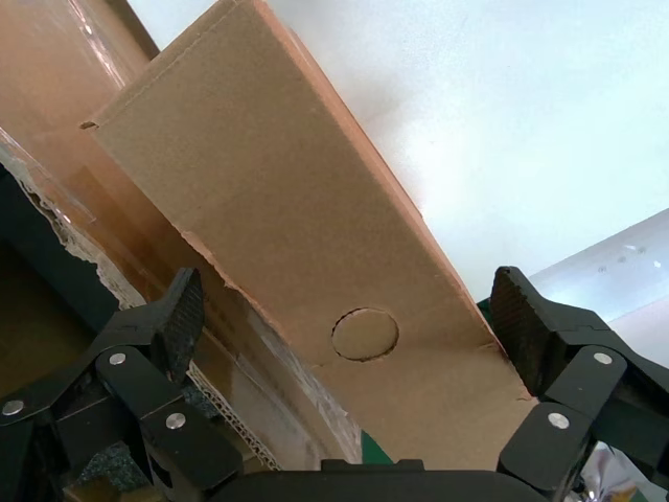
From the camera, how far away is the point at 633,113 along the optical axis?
1.233 ft

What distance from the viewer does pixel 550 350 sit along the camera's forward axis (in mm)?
123

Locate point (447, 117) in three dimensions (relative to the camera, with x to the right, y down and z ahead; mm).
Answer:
(88, -104, 360)

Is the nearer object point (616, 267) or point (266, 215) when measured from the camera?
point (266, 215)

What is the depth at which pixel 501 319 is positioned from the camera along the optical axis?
0.16m

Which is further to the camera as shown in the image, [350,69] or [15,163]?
[350,69]

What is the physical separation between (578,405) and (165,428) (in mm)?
81

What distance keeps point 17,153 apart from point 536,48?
1.130ft

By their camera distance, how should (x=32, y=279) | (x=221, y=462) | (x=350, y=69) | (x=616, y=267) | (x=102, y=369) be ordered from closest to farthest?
1. (x=221, y=462)
2. (x=102, y=369)
3. (x=350, y=69)
4. (x=32, y=279)
5. (x=616, y=267)

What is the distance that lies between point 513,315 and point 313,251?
6.8cm

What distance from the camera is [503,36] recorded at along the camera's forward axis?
1.109ft

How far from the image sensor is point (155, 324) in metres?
0.12

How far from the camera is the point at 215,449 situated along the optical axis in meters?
0.08

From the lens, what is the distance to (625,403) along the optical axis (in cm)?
10.2

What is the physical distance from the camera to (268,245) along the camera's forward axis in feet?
0.41

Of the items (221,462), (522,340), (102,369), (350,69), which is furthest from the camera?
(350,69)

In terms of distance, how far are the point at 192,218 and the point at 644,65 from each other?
0.39m

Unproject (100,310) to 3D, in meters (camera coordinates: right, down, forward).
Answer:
(-0.247, 0.062, 0.465)

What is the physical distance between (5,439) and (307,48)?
30.6 centimetres

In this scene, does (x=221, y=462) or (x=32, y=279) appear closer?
(x=221, y=462)

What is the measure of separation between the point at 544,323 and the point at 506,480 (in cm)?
6.2

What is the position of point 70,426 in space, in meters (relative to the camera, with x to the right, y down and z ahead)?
(-0.056, 0.037, 0.093)

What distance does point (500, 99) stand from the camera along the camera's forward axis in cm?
35.9
